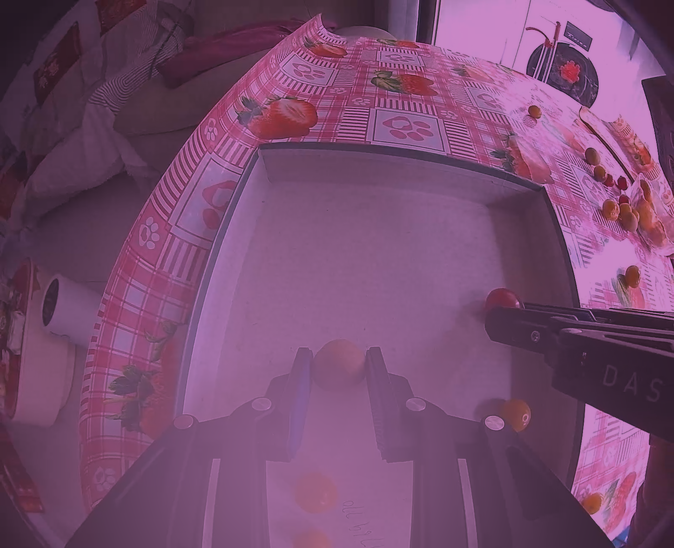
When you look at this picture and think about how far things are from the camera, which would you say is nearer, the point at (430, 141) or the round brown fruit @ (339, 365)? Of the point at (430, 141) and the round brown fruit @ (339, 365), nearest the camera position is the round brown fruit @ (339, 365).
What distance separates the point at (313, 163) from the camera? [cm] Seen from the camera, the point at (313, 163) lies at a depth of 16.0 cm.
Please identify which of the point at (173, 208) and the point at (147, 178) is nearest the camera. Between the point at (173, 208) and the point at (147, 178), the one more in the foreground is the point at (173, 208).
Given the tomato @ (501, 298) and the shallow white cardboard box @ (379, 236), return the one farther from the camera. When the tomato @ (501, 298) and the shallow white cardboard box @ (379, 236) are compared by camera distance, the farther is the shallow white cardboard box.
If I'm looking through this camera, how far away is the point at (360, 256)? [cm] The point at (360, 256) has a depth from the camera of 15.2 cm.
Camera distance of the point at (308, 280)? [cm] The point at (308, 280) appears at a camera distance of 14.8 cm.
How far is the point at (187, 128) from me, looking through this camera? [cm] The depth of the point at (187, 128) is 61.4 cm.
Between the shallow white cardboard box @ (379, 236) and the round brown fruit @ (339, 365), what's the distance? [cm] The Euclidean distance from the shallow white cardboard box @ (379, 236) to the round brown fruit @ (339, 365) measures 8.5 cm.
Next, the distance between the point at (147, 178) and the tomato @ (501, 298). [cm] In the real scene, the point at (147, 178) and the tomato @ (501, 298) are separated by 125.3 cm, point to point.
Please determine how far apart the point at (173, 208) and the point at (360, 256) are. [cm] The vector from the point at (173, 208) to the point at (360, 256) has a length of 12.4 cm.
